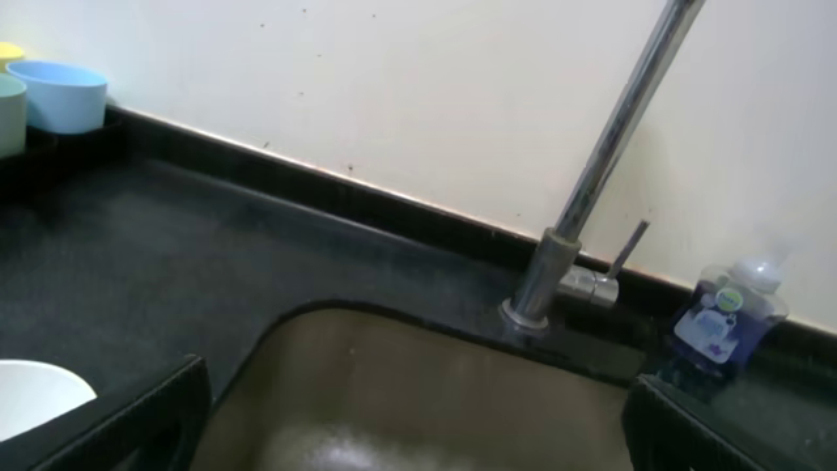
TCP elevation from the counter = 6.5 in
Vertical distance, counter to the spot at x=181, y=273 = 0.0 in
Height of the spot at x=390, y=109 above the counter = 5.5 in
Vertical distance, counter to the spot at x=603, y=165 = 6.7 in
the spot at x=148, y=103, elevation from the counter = 2.6 in
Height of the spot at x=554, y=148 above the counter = 6.0 in
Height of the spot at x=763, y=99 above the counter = 10.2 in
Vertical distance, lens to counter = 9.4 in
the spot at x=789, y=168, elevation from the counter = 8.1 in
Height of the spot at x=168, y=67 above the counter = 4.5 in
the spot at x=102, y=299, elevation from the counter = 0.0 in
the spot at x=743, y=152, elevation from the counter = 8.2 in
